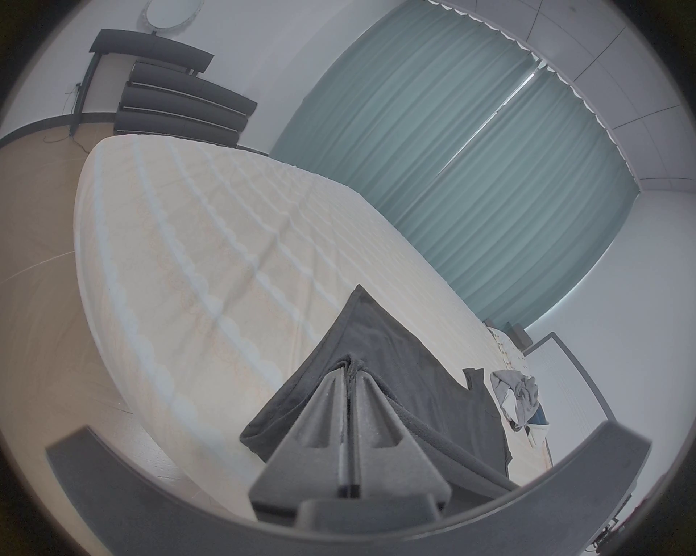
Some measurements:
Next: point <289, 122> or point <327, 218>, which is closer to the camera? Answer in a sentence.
Point <327, 218> is closer to the camera.
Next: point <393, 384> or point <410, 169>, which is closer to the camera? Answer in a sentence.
Point <393, 384> is closer to the camera.
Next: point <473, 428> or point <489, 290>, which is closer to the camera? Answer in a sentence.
Point <473, 428> is closer to the camera.
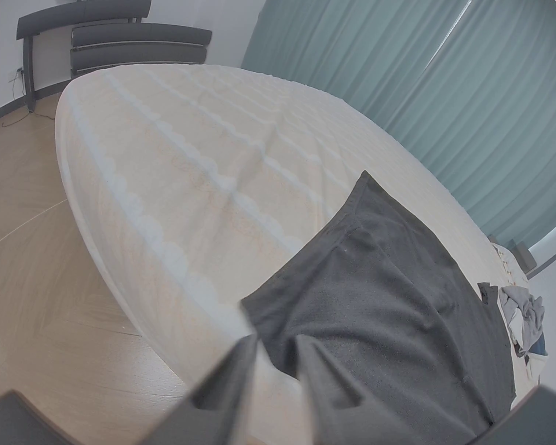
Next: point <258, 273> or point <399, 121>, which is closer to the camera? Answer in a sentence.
Point <258, 273> is closer to the camera.
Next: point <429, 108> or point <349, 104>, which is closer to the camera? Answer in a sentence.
Point <429, 108> is closer to the camera.
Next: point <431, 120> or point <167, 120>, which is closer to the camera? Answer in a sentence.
Point <167, 120> is closer to the camera.
